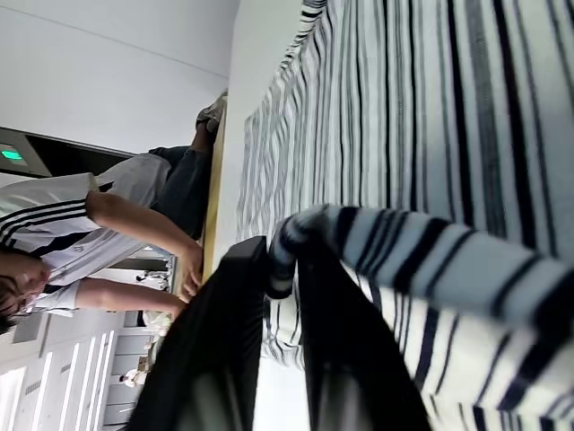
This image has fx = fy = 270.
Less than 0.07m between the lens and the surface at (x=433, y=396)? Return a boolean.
false
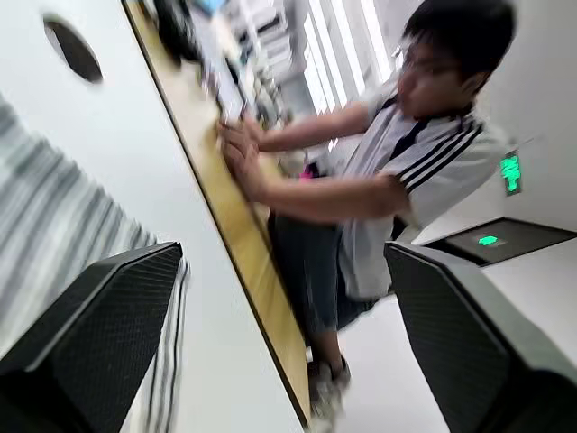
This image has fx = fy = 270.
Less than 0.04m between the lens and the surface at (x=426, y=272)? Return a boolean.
false
